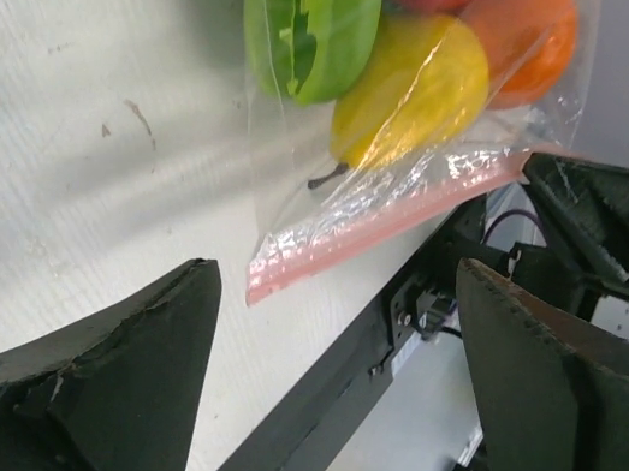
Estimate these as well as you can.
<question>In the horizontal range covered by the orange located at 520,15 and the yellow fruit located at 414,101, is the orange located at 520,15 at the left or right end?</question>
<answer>Right.</answer>
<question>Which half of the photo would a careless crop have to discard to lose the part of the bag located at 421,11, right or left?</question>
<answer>Right.</answer>
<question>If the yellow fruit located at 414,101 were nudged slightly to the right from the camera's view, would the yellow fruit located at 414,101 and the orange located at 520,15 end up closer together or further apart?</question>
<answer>Closer together.</answer>
